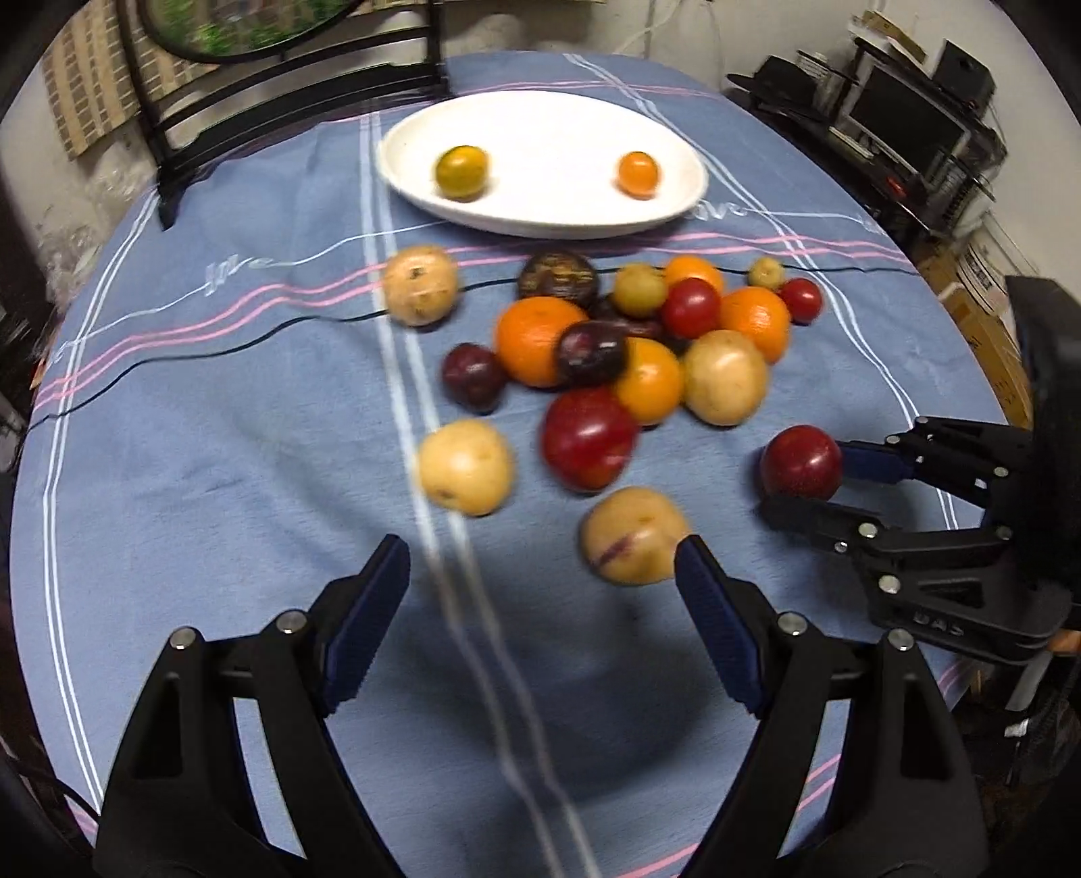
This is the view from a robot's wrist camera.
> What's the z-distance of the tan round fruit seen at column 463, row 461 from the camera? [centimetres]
15.1
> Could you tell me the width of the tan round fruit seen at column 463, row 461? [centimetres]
3.8
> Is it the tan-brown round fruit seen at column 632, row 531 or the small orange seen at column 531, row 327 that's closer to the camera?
tan-brown round fruit
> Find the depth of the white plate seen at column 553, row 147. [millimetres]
304
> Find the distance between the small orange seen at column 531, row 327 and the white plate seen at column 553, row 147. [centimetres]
23.8
